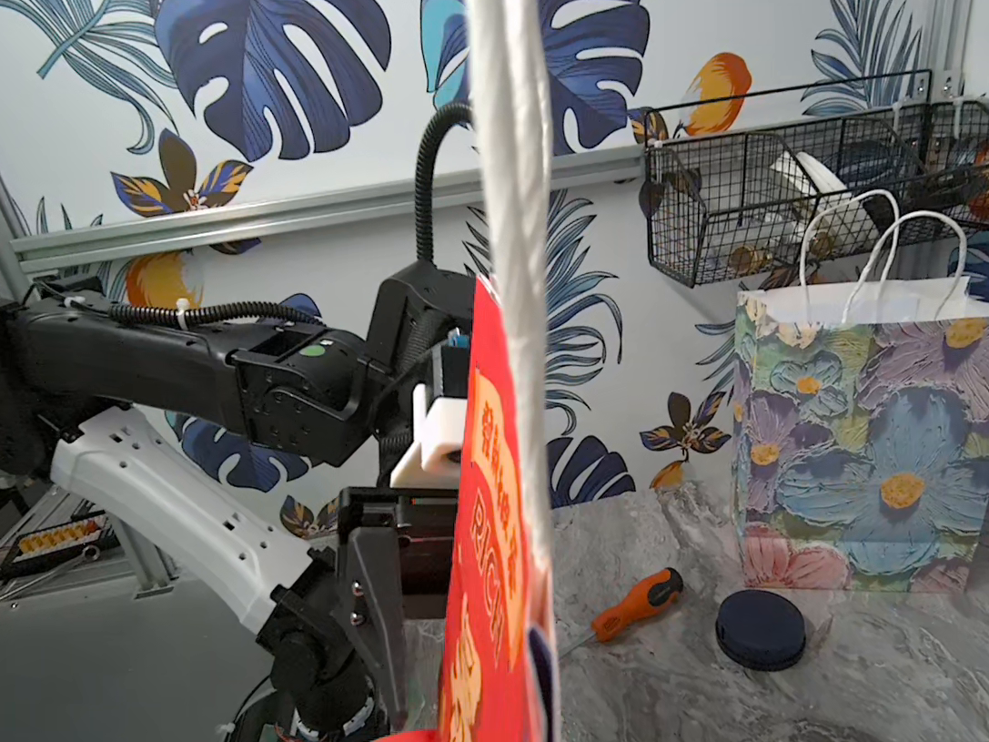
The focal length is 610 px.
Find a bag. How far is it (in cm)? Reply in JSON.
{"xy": [874, 391], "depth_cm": 53.8}
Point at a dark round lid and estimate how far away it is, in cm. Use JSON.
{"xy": [760, 626], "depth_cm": 57.7}
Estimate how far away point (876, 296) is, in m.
0.564
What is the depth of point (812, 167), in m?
0.617
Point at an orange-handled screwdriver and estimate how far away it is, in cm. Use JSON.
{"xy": [656, 592], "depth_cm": 63.3}
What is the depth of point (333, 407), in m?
0.371
